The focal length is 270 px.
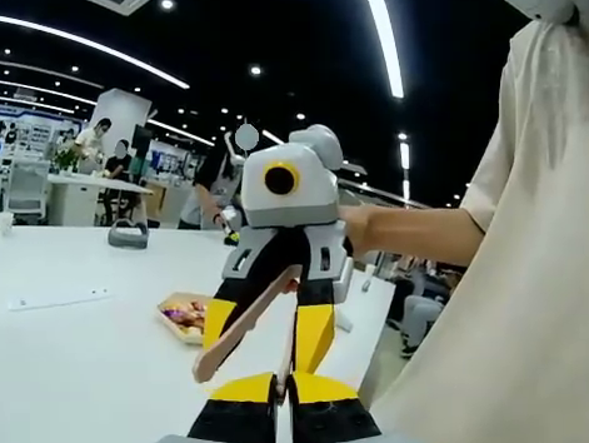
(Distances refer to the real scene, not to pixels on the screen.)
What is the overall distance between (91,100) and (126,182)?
3.210 metres

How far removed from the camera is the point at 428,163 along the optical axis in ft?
16.217

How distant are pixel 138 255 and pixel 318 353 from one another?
90.9 cm

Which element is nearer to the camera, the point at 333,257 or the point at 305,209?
the point at 333,257

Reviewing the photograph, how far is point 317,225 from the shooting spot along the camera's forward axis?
0.219 metres

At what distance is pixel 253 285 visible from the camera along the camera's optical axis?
0.608ft

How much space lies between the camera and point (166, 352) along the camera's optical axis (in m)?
0.415

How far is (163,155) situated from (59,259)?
5.459m

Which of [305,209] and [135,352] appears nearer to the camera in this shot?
[305,209]

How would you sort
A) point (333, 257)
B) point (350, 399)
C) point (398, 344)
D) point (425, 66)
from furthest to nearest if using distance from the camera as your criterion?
point (398, 344), point (425, 66), point (333, 257), point (350, 399)

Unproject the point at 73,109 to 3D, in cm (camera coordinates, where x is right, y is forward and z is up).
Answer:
(-523.5, 433.1, 293.9)

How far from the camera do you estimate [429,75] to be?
2.436 m

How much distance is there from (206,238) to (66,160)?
239.1 centimetres

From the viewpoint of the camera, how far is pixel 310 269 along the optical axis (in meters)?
0.177

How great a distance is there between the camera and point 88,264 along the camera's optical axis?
611 millimetres

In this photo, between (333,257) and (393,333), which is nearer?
(333,257)

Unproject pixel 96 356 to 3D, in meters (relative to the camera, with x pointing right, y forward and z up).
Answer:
(-0.337, 0.315, -0.221)

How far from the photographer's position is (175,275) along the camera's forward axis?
0.790 m

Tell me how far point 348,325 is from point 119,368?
26.42 inches

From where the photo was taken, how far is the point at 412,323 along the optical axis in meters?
2.402

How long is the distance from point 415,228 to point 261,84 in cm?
449.7

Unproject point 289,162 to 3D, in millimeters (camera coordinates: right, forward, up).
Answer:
(-3, 196, 45)

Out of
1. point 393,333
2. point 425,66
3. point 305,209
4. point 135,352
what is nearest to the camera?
point 305,209
